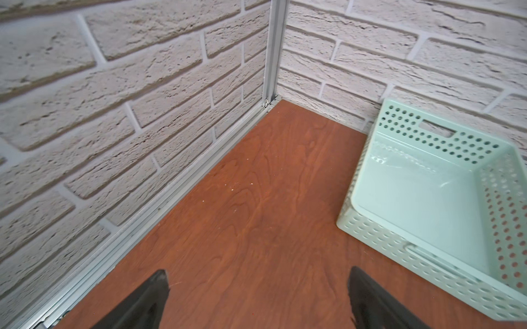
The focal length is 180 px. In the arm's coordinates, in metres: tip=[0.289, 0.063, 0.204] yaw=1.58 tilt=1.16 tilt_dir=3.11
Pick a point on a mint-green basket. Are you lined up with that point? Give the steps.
Mint-green basket: pixel (434, 207)
Where the gripper would land, going straight down: (246, 306)
Gap right in the image ≈ 0.359 m
Gap up in the image ≈ 0.148 m
Image right, in the arm's axes = (cos(yaw), sin(yaw)) = (cos(1.58), sin(1.58)) = (-0.009, 1.000)
Image up, in the arm's axes = (-sin(yaw), cos(yaw)) = (-1.000, -0.009)
Move = gap right × image right + gap up × image up = 0.359 × (-0.009, 1.000) + 0.148 × (-1.000, -0.009) = (-0.151, 0.358) m
Goal = tip + move = (0.289, 0.063) + (-0.151, 0.358) = (0.138, 0.421) m
Length of the move = √((-0.151)² + 0.358²) = 0.389 m
Lined up (within 0.02 m)? 0.389 ≥ 0.02, so no
